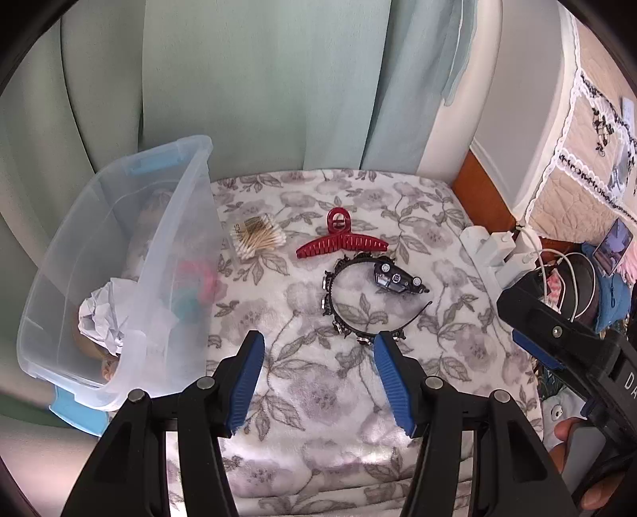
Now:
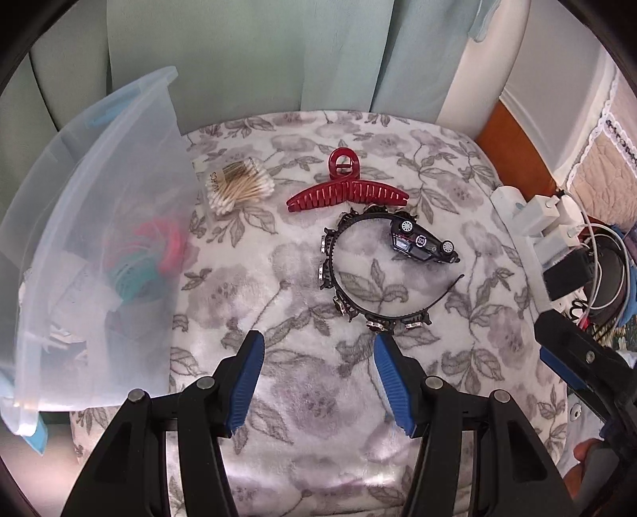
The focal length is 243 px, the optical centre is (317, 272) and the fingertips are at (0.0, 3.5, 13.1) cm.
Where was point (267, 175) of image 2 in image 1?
[280, 228]
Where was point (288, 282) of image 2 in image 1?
[299, 311]
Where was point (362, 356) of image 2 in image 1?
[355, 363]
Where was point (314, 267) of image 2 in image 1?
[318, 300]
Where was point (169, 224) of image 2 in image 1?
[200, 264]
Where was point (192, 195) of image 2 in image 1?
[218, 241]
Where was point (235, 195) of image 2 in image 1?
[256, 245]
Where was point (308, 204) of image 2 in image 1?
[312, 252]
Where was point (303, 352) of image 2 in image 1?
[311, 361]
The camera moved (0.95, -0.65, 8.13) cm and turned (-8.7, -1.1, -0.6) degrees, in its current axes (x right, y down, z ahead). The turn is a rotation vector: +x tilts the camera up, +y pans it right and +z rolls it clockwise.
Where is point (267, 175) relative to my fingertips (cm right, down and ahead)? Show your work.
Same point in image 1: (280, 228)
Lens distortion: too large to triangulate
Depth by eye: about 24.5 cm
Right of the camera: about -5.4 cm
Down from the camera: about -10.5 cm
From the fingertips = (right, down, depth) - fingertips = (-5.4, -10.5, 24.5) - (0.0, 3.5, 13.1) = (-5.4, -14.0, 11.4) cm
Between the fingers? no
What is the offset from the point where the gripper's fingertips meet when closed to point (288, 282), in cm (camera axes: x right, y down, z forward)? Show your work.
Same point in image 1: (299, 311)
Lens distortion: small
With the camera's turn undone = (299, 311) rotated by (8.7, 1.1, 0.6) degrees = (304, 274)
Parallax in x = 304 - 288 = 16 px
Pixels from centre = 304 - 317 = -13 px
Depth = (focal length * move right - pixels from centre * move ahead) / parallax = (243 * 0.95 - (-13) * 8.13) / 16 = (230.85 - (-105.69)) / 16 = 336.54 / 16 = 21.0 cm
Right of the camera = (x - centre x) * depth / focal length = (288 - 317) * 21.0 / 243 = -2.5 cm
Down from the camera = (y - centre y) * depth / focal length = (282 - 272) * 21.0 / 243 = 0.9 cm
From the fingertips = (right, down, depth) - fingertips = (-2.5, 0.9, 21.0) - (0.0, 3.5, 13.1) = (-2.5, -2.6, 7.9) cm
Between the fingers? no
